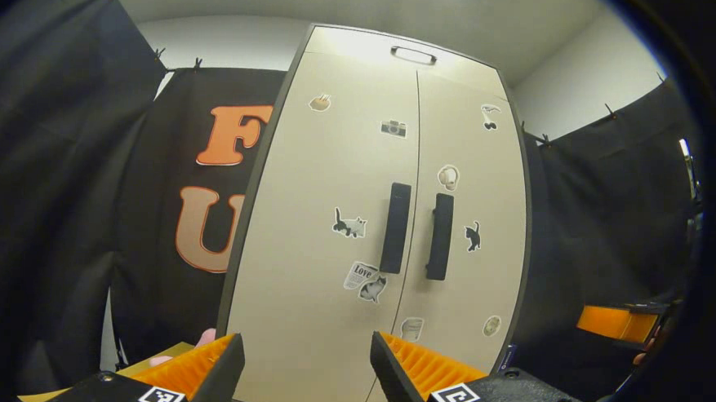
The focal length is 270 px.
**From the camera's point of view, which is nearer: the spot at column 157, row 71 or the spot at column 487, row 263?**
the spot at column 487, row 263

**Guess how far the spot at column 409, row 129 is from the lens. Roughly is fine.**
roughly 465 mm

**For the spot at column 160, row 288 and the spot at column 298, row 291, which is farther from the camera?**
the spot at column 160, row 288

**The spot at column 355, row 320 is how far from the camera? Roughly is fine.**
roughly 378 mm

